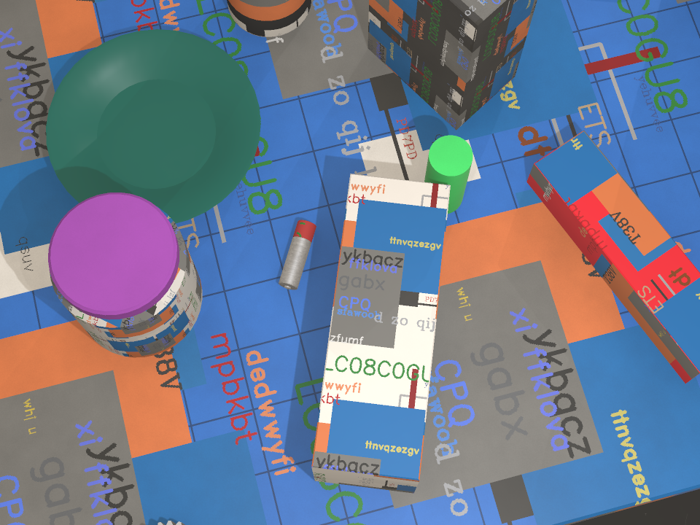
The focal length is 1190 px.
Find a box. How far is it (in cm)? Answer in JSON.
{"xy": [381, 335], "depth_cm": 78.4}
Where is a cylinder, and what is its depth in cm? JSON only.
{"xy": [450, 167], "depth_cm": 81.5}
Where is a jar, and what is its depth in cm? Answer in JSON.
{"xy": [125, 274], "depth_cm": 75.6}
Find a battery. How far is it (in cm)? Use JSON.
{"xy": [297, 254], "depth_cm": 86.3}
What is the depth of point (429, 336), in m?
0.784
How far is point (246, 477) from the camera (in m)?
0.830
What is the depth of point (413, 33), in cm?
83.8
